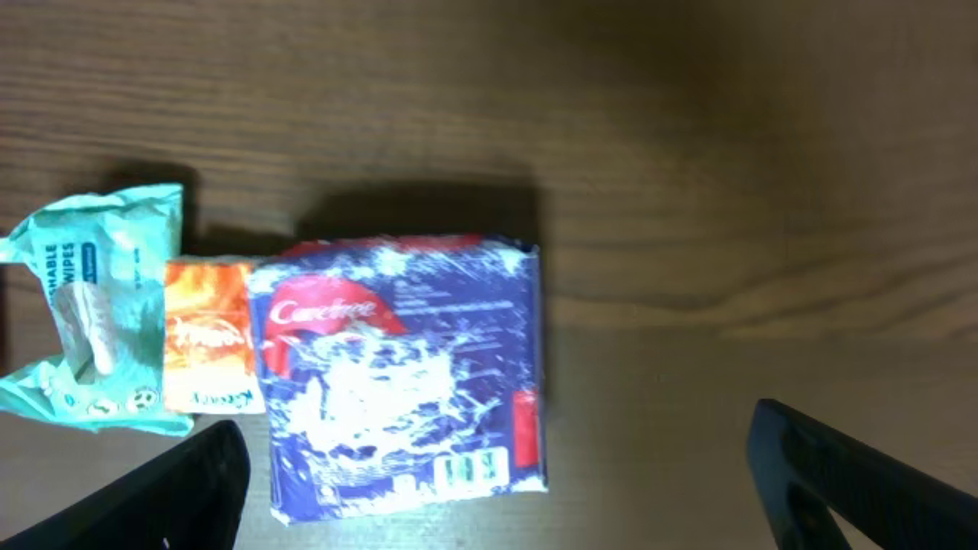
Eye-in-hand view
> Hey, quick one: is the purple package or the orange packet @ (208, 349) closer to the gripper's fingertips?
purple package
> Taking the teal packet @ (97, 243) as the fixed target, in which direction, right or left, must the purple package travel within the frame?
left
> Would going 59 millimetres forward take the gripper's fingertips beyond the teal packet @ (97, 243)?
No.
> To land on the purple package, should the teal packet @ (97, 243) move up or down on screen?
down
